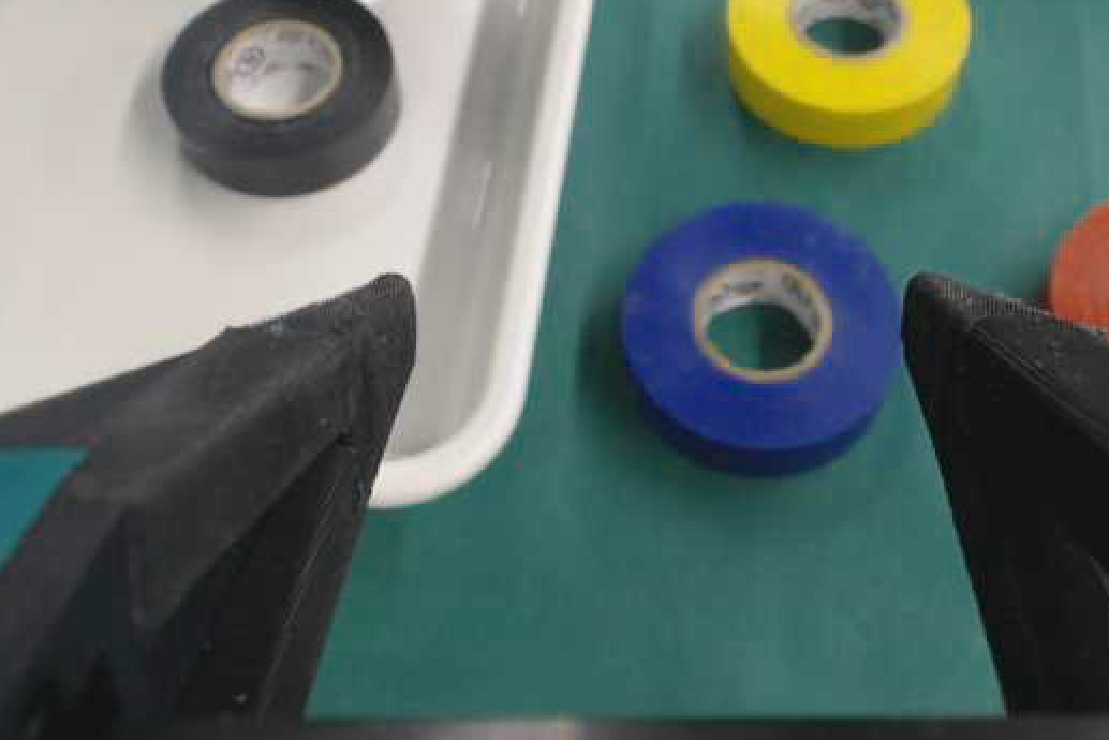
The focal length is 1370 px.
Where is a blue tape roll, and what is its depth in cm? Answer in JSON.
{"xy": [753, 423], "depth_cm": 34.6}
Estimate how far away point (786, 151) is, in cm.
41.3
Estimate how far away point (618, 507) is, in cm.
35.2
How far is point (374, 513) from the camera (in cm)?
35.0
